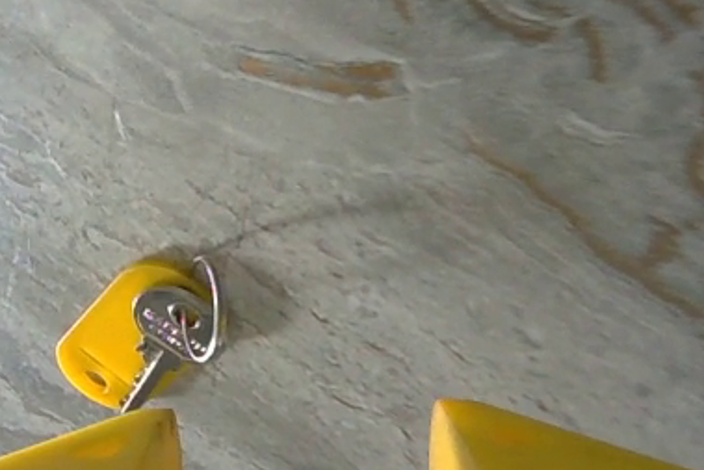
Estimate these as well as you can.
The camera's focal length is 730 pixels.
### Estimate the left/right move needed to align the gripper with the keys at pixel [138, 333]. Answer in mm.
31 millimeters to the left

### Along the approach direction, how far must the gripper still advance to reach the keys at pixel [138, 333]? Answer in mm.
42 millimeters

